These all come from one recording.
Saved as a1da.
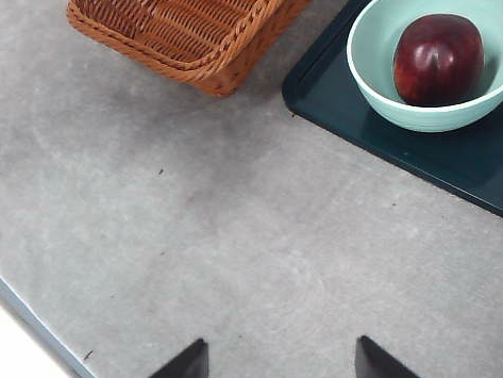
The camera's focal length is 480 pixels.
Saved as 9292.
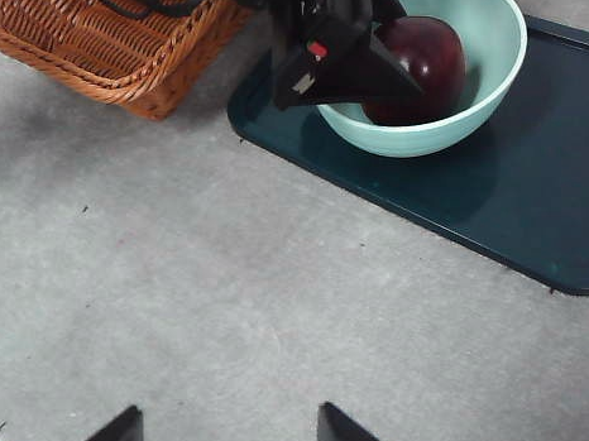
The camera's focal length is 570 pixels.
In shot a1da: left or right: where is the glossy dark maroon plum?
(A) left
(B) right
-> B
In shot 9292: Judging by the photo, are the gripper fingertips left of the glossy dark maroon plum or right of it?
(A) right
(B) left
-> B
